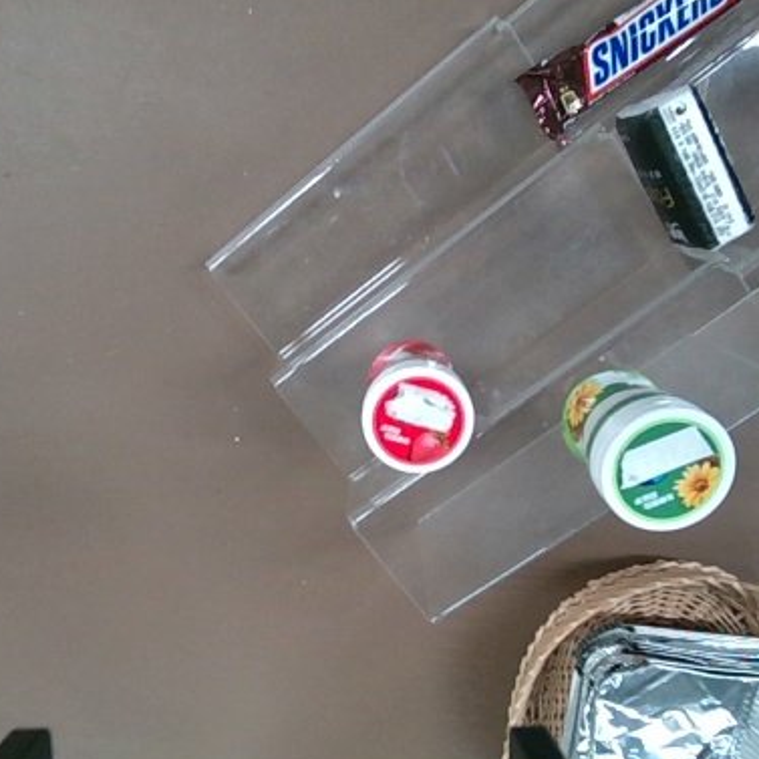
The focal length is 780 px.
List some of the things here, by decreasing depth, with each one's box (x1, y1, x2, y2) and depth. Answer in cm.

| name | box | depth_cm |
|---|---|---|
| white red lidded container | [362, 340, 475, 473] | 37.8 |
| white green lidded container | [562, 370, 737, 532] | 31.6 |

